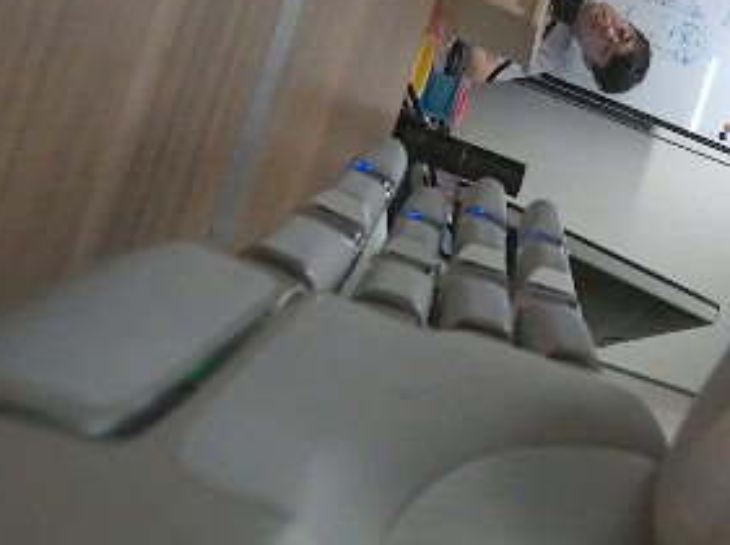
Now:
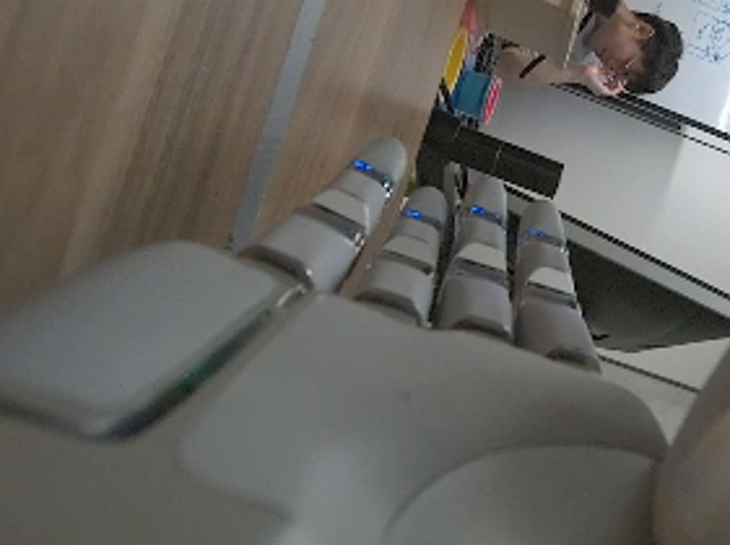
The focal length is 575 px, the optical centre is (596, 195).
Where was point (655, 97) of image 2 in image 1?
[626, 97]
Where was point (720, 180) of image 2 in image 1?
[690, 179]
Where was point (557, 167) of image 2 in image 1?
[520, 167]
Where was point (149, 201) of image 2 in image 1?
[142, 199]
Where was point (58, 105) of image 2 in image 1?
[73, 120]
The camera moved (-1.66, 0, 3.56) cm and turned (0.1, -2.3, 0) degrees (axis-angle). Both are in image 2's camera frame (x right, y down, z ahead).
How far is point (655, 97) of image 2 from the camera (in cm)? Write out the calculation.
Match in image 1: (626, 97)
Lens distortion: small
Without the rotation = (626, 97) rotated by (-0.1, 2.3, 0) degrees = (649, 98)
Shift in x = 649 − 655 = -6 px, too small to triangulate
Estimated depth ≈ 203.5 cm
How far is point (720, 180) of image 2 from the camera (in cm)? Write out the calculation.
Match in image 1: (690, 179)
Lens distortion: small
Without the rotation = (690, 179) rotated by (-0.1, 2.3, 0) degrees = (714, 180)
Shift in x = 714 − 720 = -6 px, too small to triangulate
Estimated depth ≈ 223.9 cm
